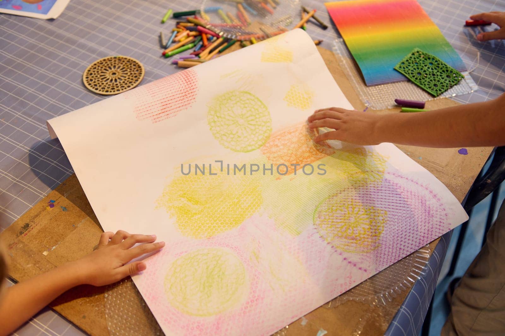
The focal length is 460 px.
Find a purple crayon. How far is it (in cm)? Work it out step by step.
Position in the image: (410, 103)
Edges: (394, 101), (424, 105)
Size in pixels = sqrt((424 - 394)^2 + (105 - 101)^2) = 30 px
True size: about 4.8 cm
Distance = focal length * true size / size in pixels = 460 * 4.8 / 30 = 73.6 cm
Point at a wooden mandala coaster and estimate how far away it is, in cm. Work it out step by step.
Position in the image: (113, 74)
Edges: (82, 80), (144, 70)
Size in pixels = sqrt((144 - 82)^2 + (80 - 70)^2) = 63 px
True size: about 10.5 cm
Distance = focal length * true size / size in pixels = 460 * 10.5 / 63 = 76.7 cm
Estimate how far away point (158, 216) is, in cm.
61.0
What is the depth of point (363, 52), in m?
0.829
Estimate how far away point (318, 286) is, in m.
0.569
